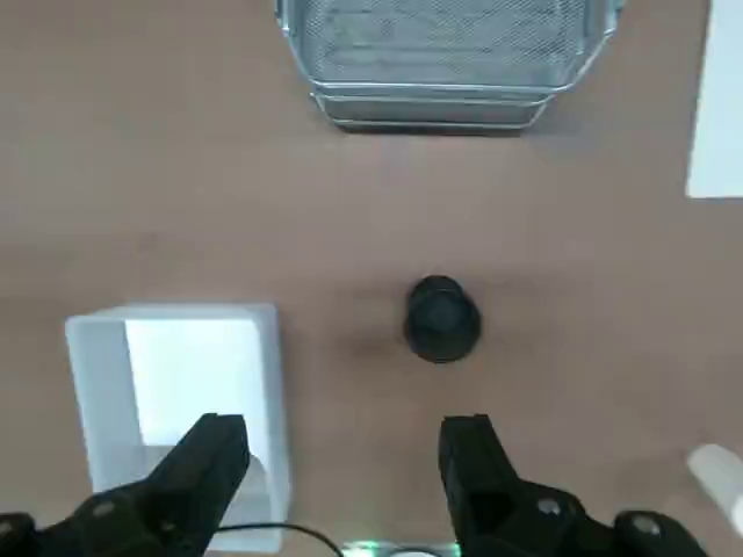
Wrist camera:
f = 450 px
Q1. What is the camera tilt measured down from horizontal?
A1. 78 degrees

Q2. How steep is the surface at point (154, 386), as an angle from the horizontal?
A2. 0 degrees

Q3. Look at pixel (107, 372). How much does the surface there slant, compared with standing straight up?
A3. 2 degrees

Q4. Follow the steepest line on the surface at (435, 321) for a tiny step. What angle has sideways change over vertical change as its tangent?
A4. 85 degrees

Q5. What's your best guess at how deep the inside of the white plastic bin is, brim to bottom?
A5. 3.7in

